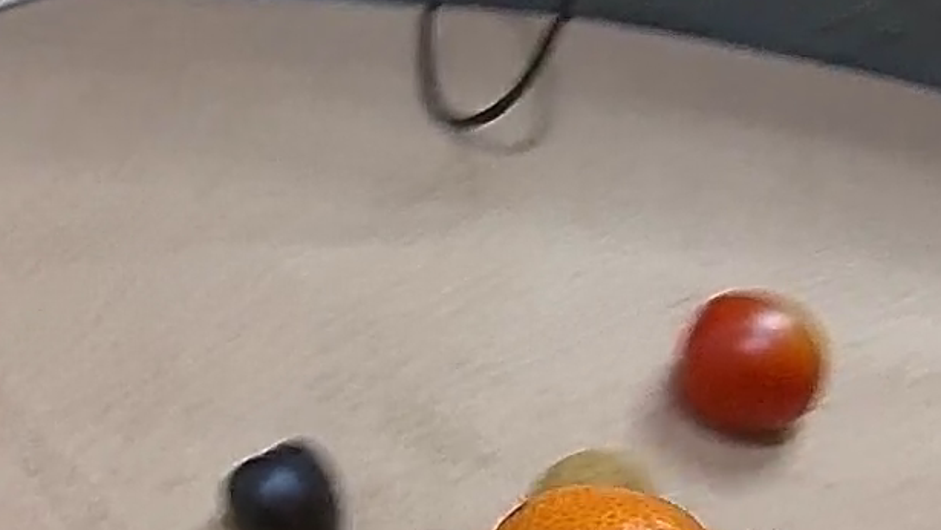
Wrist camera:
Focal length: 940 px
Thinking about their actual sizes, which is smaller, the small dark fruit at (x=283, y=503) or the red tomato at (x=752, y=357)?
A) the small dark fruit B) the red tomato
-> A)
Relative to the red tomato at (x=752, y=357), is the small dark fruit at (x=283, y=503) on the left or the right in the image?
A) left B) right
-> A)
Which way in the image, up or down, should the robot move the red tomato at (x=752, y=357) to put it at the small dark fruit at (x=283, y=503)?
A) up B) down
-> B)
